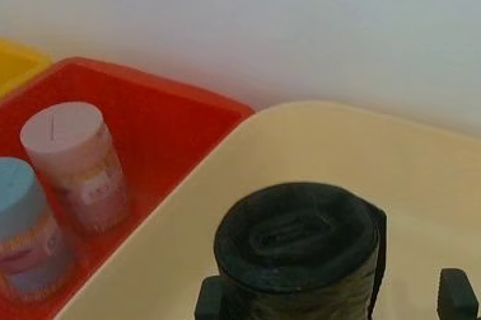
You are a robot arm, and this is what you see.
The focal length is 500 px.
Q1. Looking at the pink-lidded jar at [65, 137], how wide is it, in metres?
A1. Around 0.041 m.

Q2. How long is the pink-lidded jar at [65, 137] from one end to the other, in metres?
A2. Around 0.088 m.

